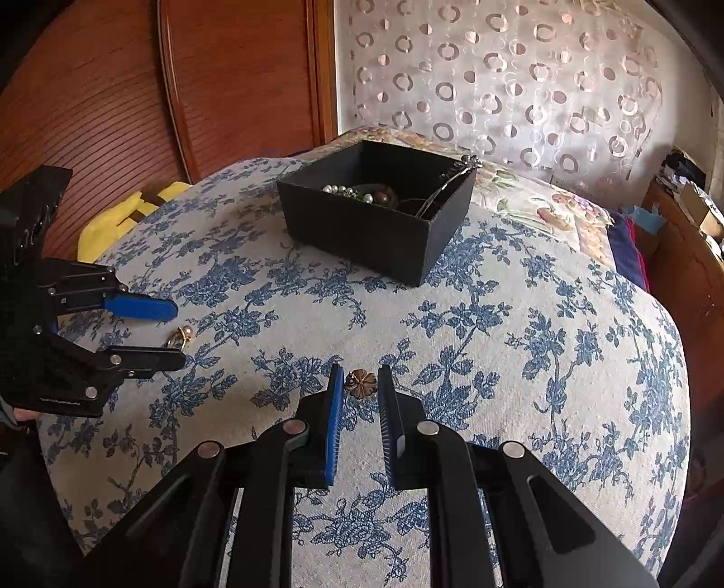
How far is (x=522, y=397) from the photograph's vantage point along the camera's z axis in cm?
13.9

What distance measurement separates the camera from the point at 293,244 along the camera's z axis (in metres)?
0.235

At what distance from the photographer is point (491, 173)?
101.0 cm

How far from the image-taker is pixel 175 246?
248 mm

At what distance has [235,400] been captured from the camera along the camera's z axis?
0.144m

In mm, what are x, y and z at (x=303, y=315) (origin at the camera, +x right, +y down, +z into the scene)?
(-38, 7, 183)

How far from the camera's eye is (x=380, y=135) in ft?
3.902

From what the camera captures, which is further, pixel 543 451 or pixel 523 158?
pixel 523 158

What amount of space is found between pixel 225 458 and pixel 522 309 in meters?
0.200

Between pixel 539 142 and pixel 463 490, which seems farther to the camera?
pixel 539 142

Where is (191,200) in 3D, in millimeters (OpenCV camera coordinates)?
(-238, -147, 320)

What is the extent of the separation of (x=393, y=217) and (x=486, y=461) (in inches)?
5.48

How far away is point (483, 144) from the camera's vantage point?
5.252 ft

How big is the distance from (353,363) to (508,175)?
4.052 feet

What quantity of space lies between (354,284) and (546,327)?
14.6 cm

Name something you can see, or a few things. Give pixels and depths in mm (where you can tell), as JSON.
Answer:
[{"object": "wooden headboard", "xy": [136, 91]}, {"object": "floral bedspread", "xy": [543, 199], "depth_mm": 889}, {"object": "yellow cushion", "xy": [122, 217]}]

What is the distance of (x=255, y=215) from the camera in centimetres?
27.2

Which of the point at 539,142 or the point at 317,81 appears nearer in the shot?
the point at 317,81
